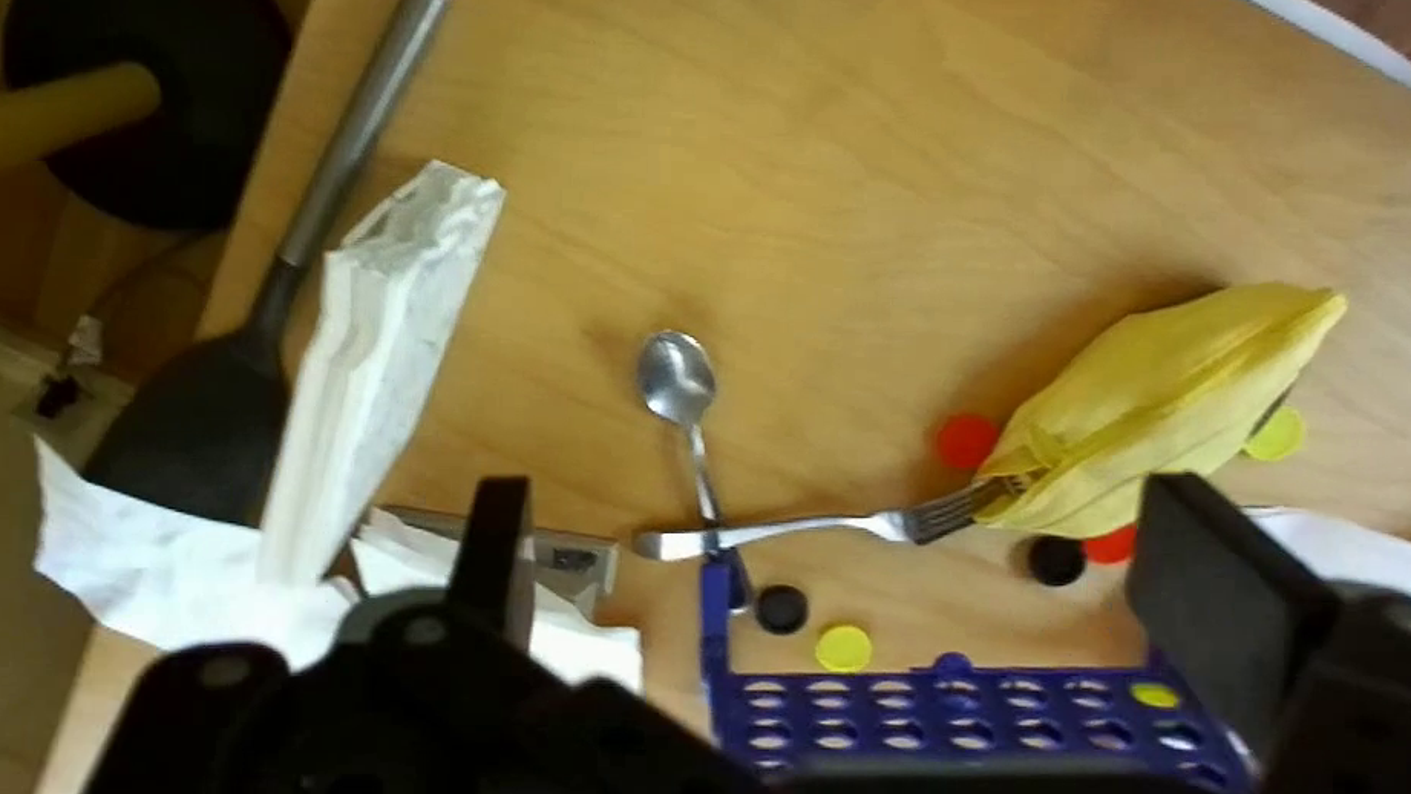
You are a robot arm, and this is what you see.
1. Not the length, the width: how wide is the yellow pencil case @ (1163, 394)?
0.087 m
2. What is the length of the yellow pencil case @ (1163, 394) at its widest or tallest, whichever is longer?
0.198 m
3. How far back from the lens is the fork @ (918, 524)?
0.640 m
